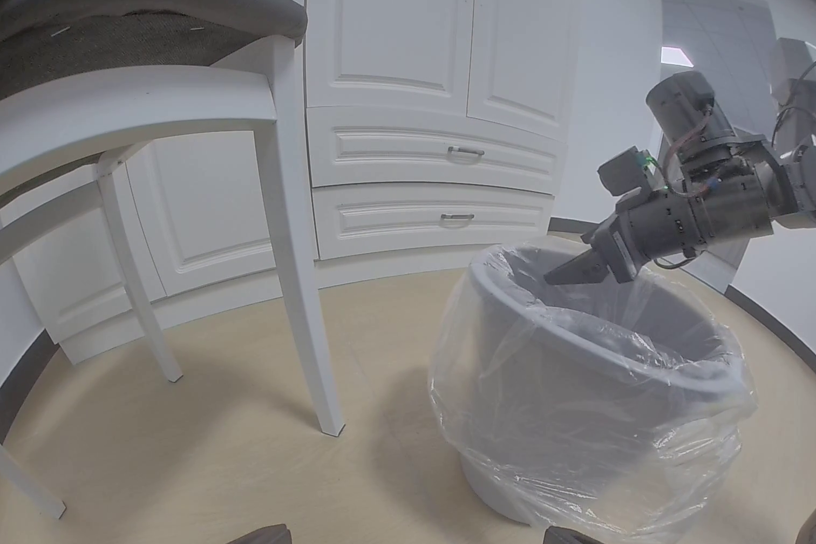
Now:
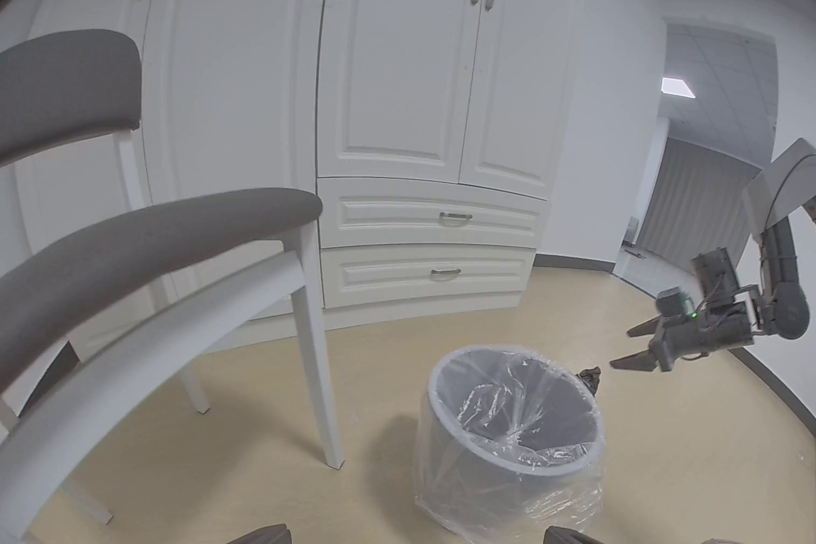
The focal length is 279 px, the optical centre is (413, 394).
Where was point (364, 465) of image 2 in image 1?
[372, 430]
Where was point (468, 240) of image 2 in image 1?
[480, 181]
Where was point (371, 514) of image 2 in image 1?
[384, 495]
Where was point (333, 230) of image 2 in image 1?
[326, 165]
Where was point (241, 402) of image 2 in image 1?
[219, 366]
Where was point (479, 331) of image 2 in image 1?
hidden
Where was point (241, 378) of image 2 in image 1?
[221, 341]
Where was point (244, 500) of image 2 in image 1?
[212, 482]
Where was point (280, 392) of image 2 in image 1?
[265, 351]
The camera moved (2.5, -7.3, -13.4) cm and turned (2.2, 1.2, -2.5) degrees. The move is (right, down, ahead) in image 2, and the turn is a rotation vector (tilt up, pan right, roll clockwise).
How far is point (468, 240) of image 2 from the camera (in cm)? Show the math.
Match in image 1: (480, 181)
Lens distortion: too large to triangulate
Estimated depth ≈ 81.7 cm
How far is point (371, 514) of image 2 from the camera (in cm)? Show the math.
Match in image 1: (384, 495)
Lens distortion: small
Without the rotation = (384, 495) rotated by (-2.2, -1.2, 2.5) degrees = (373, 506)
Parallax in y = 506 - 514 = -8 px, too small to triangulate
Estimated depth ≈ 44.5 cm
